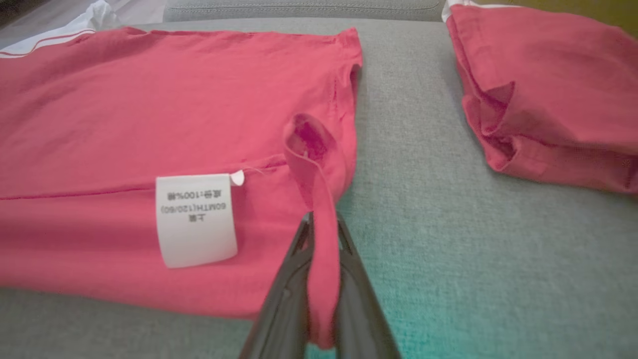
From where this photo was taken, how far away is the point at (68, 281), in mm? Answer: About 95 millimetres from the camera.
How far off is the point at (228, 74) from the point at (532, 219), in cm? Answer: Roughly 22.1 centimetres in a straight line.
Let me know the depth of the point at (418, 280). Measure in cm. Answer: Around 11.2 centimetres.
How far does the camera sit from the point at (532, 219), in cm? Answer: The depth is 12.8 centimetres.
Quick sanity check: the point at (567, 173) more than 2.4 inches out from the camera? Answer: Yes
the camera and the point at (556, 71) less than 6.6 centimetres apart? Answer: No
